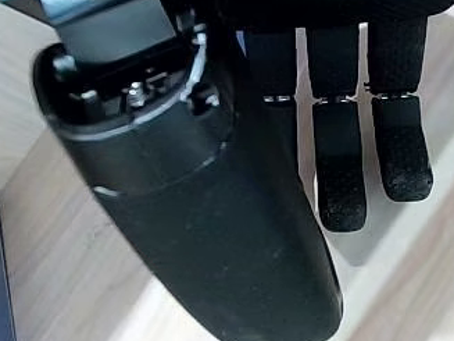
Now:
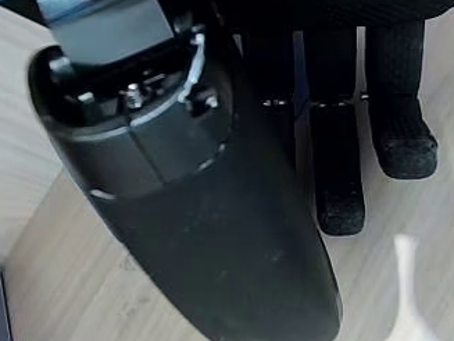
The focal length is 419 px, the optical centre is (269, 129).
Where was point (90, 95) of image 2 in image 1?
on the gripper
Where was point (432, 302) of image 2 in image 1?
hidden
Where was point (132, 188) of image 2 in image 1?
on the gripper
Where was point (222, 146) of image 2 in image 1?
on the gripper
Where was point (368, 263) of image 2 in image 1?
hidden
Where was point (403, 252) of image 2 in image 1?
hidden
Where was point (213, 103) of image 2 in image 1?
on the gripper
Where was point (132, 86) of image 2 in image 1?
on the gripper
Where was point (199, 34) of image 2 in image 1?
on the gripper
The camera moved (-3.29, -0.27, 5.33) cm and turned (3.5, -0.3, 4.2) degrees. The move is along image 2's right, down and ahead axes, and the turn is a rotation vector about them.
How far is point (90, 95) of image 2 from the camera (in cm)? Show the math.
Same point in image 1: it moves with the camera, so can't triangulate
Estimated depth ≈ 5.9 cm
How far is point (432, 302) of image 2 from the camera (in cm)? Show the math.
Same point in image 1: hidden, so can't triangulate
Estimated depth ≈ 12.2 cm
